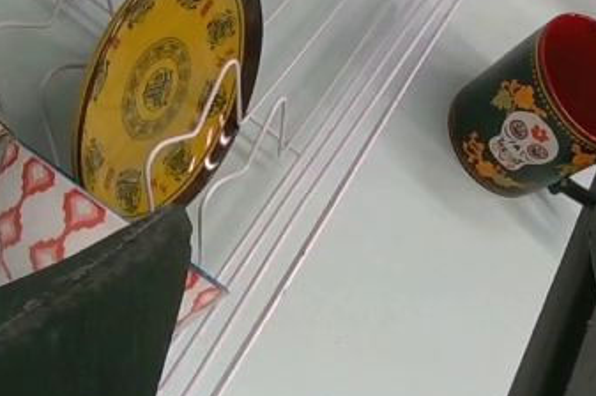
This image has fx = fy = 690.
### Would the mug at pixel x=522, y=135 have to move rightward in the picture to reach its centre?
no

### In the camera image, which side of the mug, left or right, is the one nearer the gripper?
left

